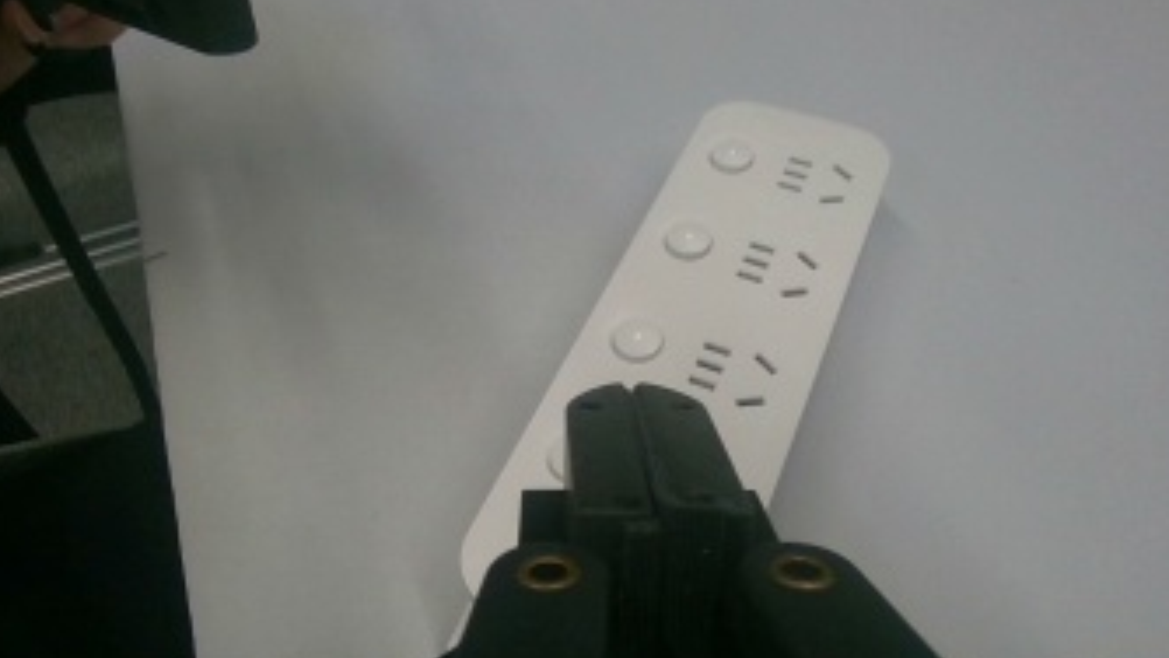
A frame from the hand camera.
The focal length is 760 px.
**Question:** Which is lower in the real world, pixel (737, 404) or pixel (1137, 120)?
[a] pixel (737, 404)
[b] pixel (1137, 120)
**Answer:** b

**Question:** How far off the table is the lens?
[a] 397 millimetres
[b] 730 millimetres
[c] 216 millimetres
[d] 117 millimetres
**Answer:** c

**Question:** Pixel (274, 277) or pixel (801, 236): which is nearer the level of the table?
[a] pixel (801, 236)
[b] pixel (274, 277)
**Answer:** b

